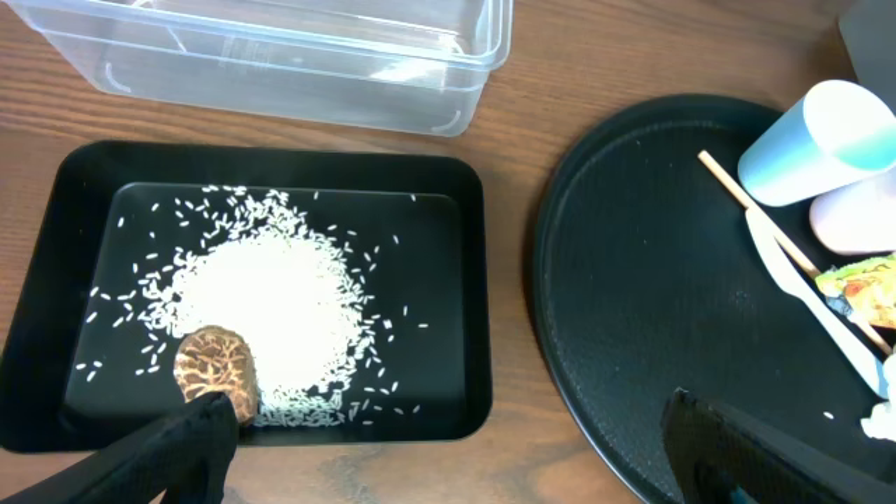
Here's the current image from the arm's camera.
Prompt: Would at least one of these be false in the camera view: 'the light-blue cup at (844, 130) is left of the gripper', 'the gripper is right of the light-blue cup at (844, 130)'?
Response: yes

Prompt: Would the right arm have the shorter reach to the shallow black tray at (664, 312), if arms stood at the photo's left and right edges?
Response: yes

